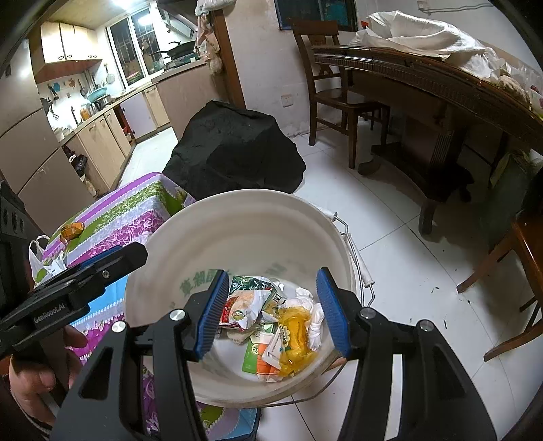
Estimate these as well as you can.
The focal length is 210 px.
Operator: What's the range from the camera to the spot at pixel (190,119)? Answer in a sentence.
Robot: Seen from the camera, the spot at pixel (190,119) lies at a depth of 56.0 inches.
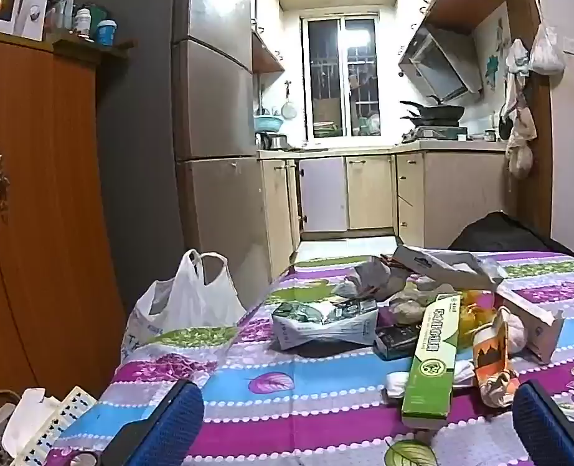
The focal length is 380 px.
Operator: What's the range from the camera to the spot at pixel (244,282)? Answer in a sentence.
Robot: Seen from the camera, the spot at pixel (244,282) lies at a depth of 53.6 inches.
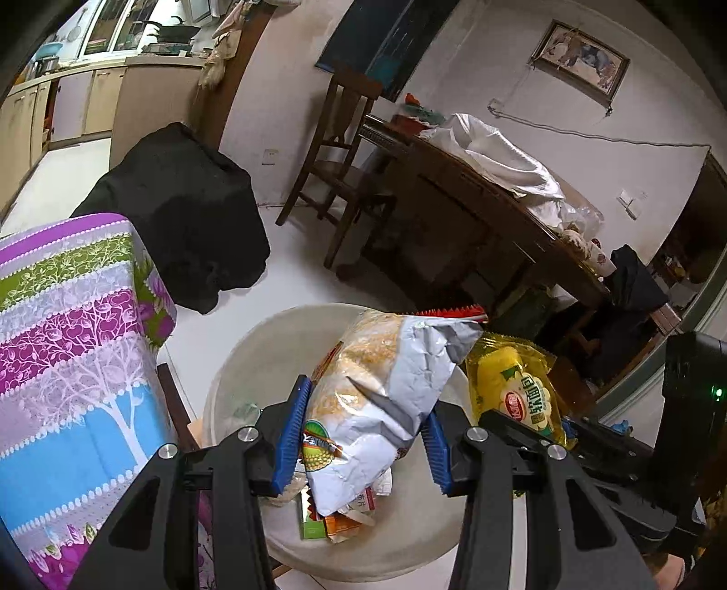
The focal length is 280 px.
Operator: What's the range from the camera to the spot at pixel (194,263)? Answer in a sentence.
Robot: Seen from the camera, the spot at pixel (194,263) lies at a depth of 32.8 inches.
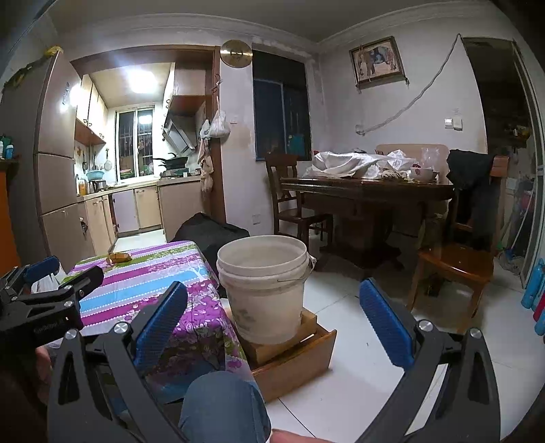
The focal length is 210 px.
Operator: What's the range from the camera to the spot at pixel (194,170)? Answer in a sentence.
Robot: Seen from the camera, the spot at pixel (194,170) lies at a depth of 94.5 inches.
